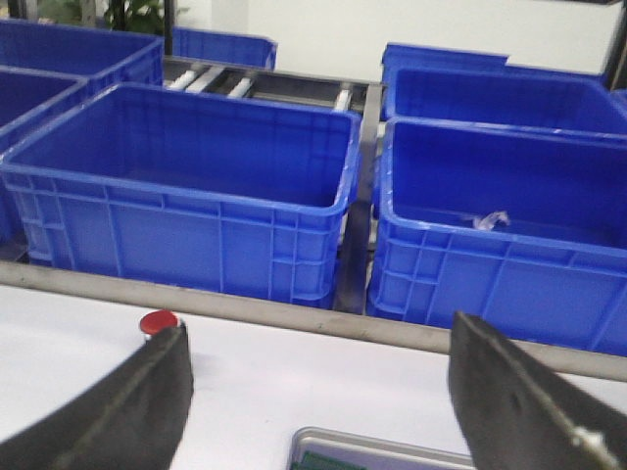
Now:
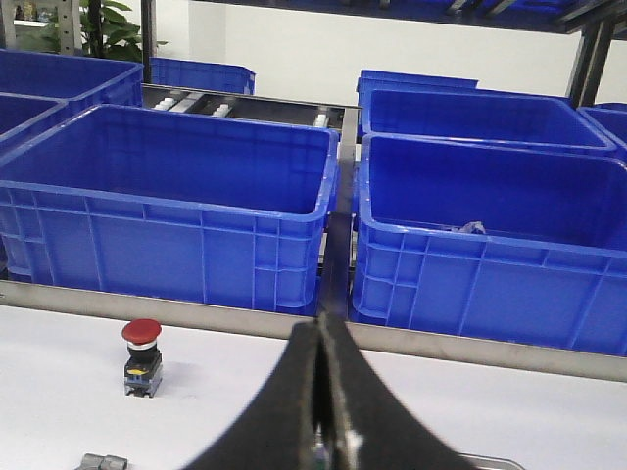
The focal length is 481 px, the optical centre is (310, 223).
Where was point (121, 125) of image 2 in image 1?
[141, 106]
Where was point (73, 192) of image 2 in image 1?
[92, 180]
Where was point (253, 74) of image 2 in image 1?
[275, 45]
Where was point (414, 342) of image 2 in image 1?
[431, 338]
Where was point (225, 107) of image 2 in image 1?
[246, 81]
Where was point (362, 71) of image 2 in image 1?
[388, 45]
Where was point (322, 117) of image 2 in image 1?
[345, 93]
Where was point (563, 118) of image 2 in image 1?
[597, 102]
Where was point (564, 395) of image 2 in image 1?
hidden
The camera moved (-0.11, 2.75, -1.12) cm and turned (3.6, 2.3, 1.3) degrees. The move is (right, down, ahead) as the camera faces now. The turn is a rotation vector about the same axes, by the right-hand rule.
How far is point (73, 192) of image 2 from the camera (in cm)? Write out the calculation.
Same point in image 1: (92, 180)
Lens distortion: small
Corrected for the turn = (92, 180) rotated by (-3.6, -2.3, -1.3) degrees = (68, 215)
Disparity in y = 215 - 192 = 23 px
Pixels from centre = 215 - 223 = -8 px
Depth = (focal length * move down - pixels from centre * move ahead) / disparity = (481 * 2.75 - (-8) * (-1.12)) / 23 = (1322.75 - 8.96) / 23 = 1313.79 / 23 = 57.1 cm
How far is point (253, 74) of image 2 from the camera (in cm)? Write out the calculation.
Same point in image 1: (275, 45)
Lens distortion: small
Corrected for the turn = (275, 45) rotated by (-3.6, -2.3, -1.3) degrees = (253, 79)
Disparity in y = 79 - 74 = 5 px, too small to triangulate
Depth by eye ~ 216.4 cm
